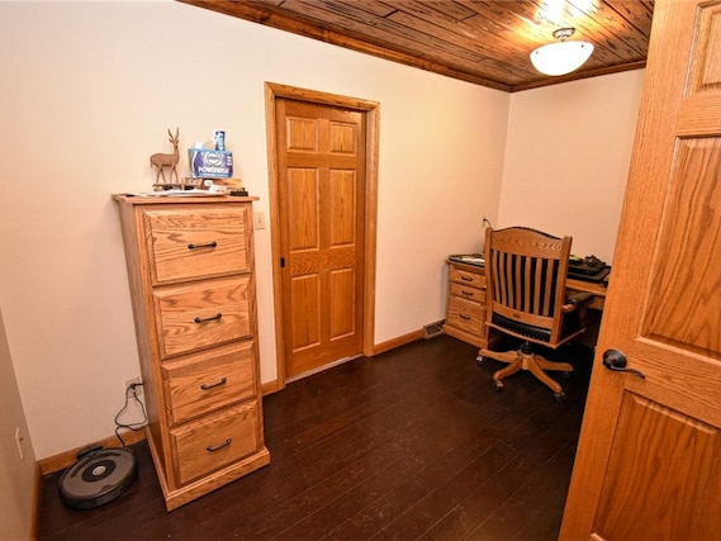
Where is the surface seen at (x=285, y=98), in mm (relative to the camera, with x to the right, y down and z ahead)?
(-469, -1073, 2233)

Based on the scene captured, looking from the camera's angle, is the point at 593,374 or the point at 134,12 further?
the point at 134,12

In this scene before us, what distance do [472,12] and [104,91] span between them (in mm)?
1928

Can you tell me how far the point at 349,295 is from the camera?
9.54 feet

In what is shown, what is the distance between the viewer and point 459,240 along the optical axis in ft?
11.8

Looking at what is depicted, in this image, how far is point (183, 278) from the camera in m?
1.46

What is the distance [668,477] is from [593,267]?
1.78 m

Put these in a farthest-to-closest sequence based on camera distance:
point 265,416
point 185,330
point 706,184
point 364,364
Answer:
point 364,364 > point 265,416 > point 185,330 > point 706,184

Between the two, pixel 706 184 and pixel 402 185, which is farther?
pixel 402 185

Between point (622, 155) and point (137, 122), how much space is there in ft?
11.3

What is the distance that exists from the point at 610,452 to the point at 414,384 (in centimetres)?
152

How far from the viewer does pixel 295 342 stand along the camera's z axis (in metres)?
2.66

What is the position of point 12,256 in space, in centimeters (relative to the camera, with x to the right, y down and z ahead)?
(-153, -6, 151)

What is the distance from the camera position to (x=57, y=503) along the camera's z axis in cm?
158

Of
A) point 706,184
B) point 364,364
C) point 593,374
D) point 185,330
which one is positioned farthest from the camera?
point 364,364

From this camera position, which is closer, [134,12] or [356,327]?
[134,12]

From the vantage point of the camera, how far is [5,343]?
1.52 metres

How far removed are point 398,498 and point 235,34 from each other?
2499mm

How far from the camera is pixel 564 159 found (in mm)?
3345

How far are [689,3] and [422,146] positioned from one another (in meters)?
2.13

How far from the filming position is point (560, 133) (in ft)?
10.9

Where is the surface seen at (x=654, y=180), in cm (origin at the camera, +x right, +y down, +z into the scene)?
(80, -25, 103)

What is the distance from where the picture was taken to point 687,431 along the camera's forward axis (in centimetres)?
106
